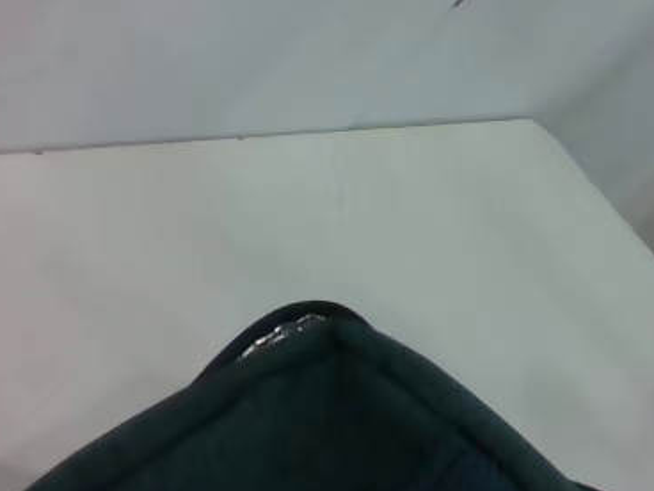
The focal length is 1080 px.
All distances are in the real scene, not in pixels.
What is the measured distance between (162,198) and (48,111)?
75 mm

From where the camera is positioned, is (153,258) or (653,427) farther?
(653,427)

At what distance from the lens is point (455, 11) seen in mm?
604

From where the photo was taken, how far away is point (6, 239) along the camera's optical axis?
0.440 m

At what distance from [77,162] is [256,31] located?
100 millimetres

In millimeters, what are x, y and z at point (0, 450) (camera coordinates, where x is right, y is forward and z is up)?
(-109, 378, -69)

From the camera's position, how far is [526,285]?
0.680 metres

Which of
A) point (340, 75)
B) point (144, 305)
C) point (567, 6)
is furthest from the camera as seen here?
point (567, 6)

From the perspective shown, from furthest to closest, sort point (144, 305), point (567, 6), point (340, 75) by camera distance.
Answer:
1. point (567, 6)
2. point (340, 75)
3. point (144, 305)

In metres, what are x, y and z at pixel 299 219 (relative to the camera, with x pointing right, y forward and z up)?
(-0.015, 0.572, 0.014)

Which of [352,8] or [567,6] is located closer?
[352,8]

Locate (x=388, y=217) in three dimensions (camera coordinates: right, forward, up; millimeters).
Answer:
(36, 629, 16)

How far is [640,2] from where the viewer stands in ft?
2.529

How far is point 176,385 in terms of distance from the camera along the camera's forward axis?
446mm

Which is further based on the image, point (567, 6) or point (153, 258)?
point (567, 6)

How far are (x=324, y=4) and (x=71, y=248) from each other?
164mm

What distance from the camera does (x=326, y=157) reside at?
2.056 ft

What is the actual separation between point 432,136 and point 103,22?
33.9 centimetres

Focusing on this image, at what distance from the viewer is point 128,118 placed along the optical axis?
1.642 ft

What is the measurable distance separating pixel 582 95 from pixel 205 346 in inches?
20.31

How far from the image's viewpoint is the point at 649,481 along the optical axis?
61.8 cm

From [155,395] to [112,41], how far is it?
0.468 feet

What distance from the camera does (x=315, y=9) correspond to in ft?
1.684
